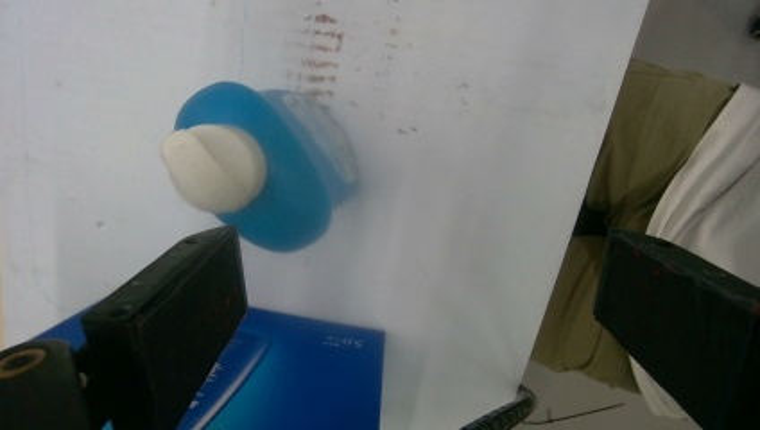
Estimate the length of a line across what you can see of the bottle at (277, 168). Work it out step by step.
Physical span ~ 8.0 cm
Opposite edges: (181, 108), (335, 205)
Span in the image = sqrt((335 - 181)**2 + (205 - 108)**2) = 182 px
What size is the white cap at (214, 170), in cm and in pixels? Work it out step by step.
Physical span ~ 3.1 cm
Opposite edges: (214, 126), (214, 212)
Span in the image = 212 - 126 = 86 px
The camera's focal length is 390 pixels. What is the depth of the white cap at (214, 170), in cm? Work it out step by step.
Distance = focal length * physical span / span in the image = 390 * 3.1 / 86 = 14.1 cm
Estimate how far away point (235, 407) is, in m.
0.249
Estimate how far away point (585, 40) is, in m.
0.304
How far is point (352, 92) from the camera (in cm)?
31.7
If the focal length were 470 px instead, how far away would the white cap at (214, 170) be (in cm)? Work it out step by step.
Distance = focal length * physical span / span in the image = 470 * 3.1 / 86 = 16.9 cm
